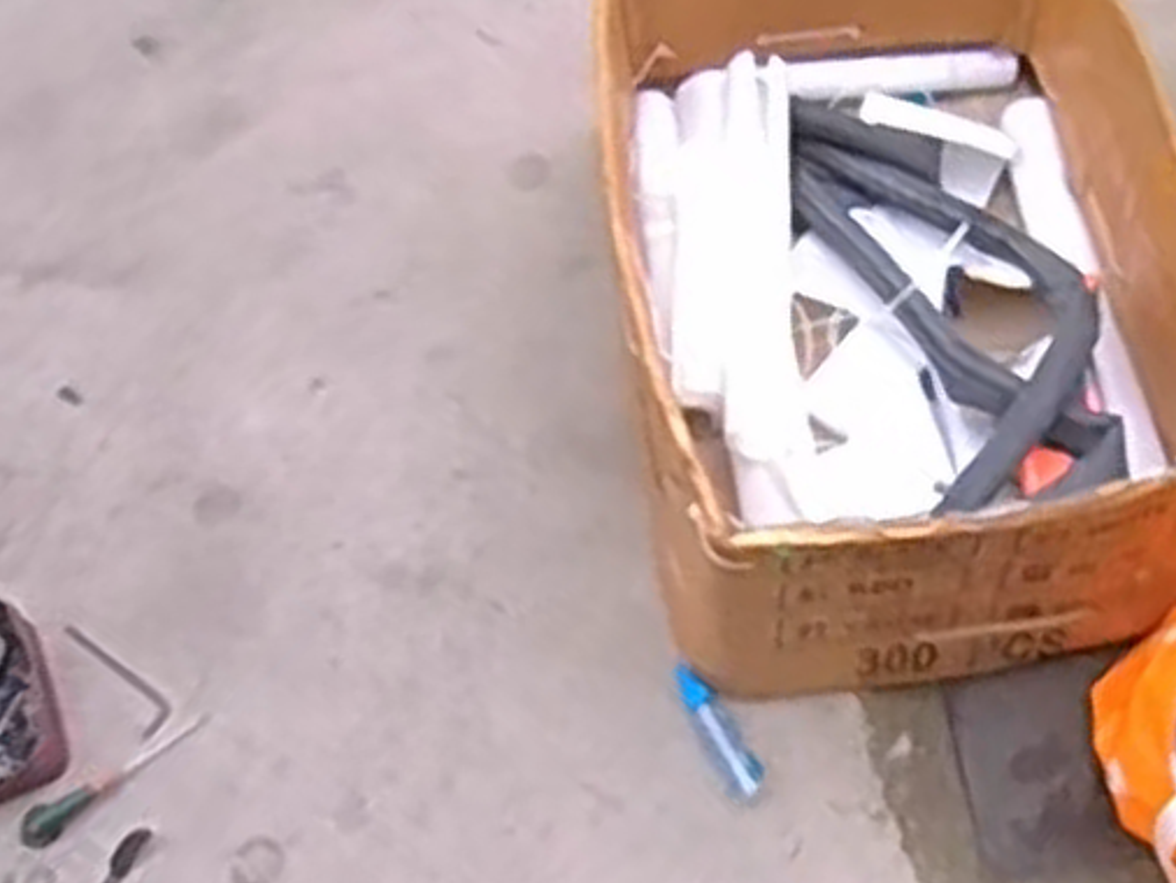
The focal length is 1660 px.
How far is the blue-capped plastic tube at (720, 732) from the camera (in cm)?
139.0
